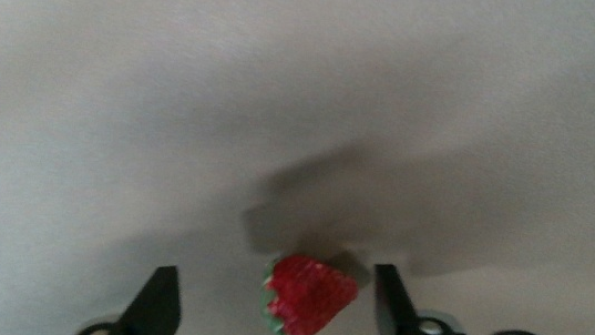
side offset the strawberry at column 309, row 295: Right by 1.2 centimeters
